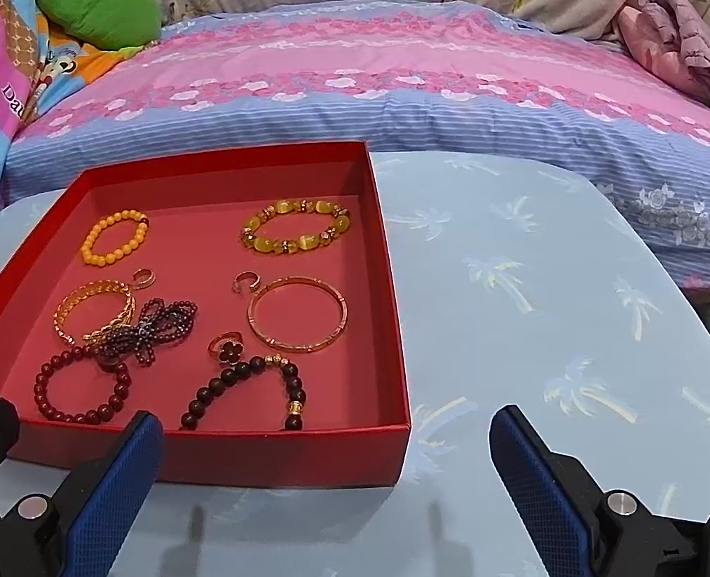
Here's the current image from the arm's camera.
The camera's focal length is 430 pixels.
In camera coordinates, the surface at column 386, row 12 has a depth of 90.7 cm.
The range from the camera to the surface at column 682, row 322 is 23.8 cm.
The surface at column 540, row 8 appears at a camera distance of 92.7 cm.
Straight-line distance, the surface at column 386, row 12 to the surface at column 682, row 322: 97.6 cm.
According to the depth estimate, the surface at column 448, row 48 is 66.9 cm from the camera.
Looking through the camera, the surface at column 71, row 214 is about 28.7 cm away.
